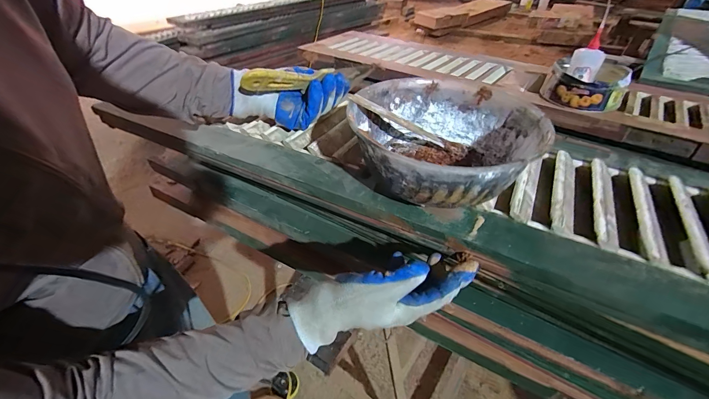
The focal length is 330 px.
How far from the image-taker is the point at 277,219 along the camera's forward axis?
1.788ft

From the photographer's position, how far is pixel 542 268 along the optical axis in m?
0.300

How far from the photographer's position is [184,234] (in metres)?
1.613

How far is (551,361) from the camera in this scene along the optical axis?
394mm

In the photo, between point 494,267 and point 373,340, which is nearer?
point 494,267

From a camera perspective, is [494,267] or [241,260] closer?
[494,267]

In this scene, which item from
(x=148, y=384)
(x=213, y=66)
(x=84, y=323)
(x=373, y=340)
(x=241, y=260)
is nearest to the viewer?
(x=148, y=384)

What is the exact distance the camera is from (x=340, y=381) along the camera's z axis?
3.611ft

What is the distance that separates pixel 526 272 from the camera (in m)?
0.309

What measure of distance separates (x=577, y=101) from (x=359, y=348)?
1015 millimetres

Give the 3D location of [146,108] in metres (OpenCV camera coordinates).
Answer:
(-0.250, -0.109, 0.393)

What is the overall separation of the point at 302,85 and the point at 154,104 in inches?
7.12

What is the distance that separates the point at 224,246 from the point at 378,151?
4.684 feet

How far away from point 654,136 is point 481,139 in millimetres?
417

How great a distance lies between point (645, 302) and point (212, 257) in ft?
5.093

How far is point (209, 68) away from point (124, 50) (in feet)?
0.293

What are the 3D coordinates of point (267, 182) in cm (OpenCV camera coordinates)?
(-11.7, -2.2, 44.0)

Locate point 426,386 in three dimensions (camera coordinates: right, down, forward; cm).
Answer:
(24.4, 62.7, 110.2)

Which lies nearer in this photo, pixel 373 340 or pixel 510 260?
pixel 510 260

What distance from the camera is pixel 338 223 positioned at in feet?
1.743

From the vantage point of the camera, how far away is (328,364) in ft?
1.635

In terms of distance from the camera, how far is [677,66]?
4.384ft

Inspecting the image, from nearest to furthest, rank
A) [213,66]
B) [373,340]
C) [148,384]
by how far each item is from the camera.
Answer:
[148,384]
[213,66]
[373,340]
